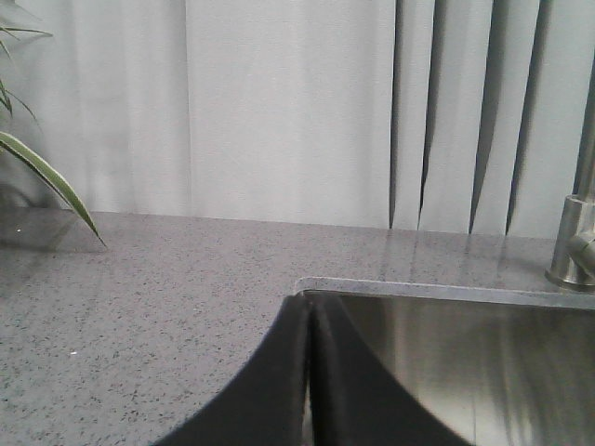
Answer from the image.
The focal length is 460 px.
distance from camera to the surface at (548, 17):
55 cm
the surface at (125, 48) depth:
59 cm
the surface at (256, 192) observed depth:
64 cm
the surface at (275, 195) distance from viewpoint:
64 cm
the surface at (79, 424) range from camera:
27 cm
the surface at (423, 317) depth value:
44 cm
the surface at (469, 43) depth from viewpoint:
56 cm
